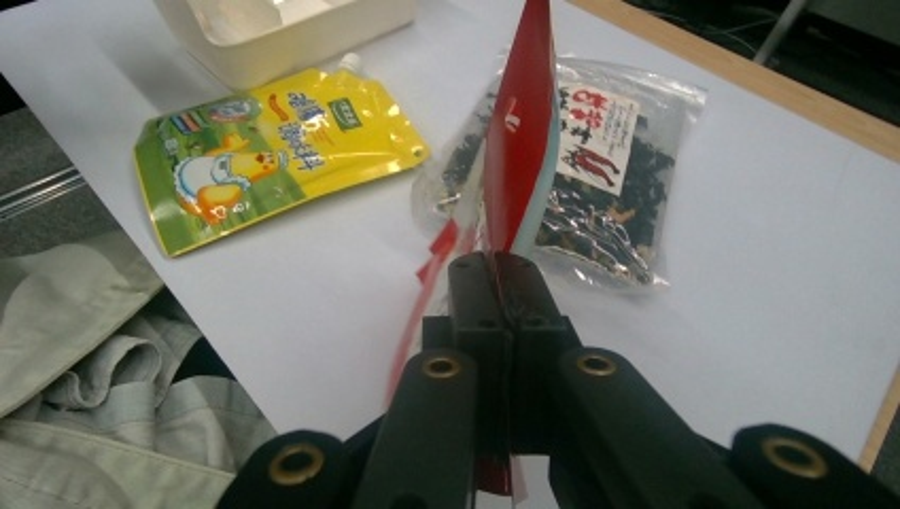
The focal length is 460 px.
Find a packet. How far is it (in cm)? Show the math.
Position in the image: (283, 143)
Edges: (146, 194), (394, 101)
Size in pixels = √((394 - 146)² + (194 - 101)²) = 265 px
Actual size ≈ 20.0 cm
Distance = focal length · actual size / size in pixels = 460 · 20.0 / 265 = 34.7 cm
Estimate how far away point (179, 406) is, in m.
0.309
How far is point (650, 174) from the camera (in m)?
0.340
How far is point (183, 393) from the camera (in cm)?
31.3
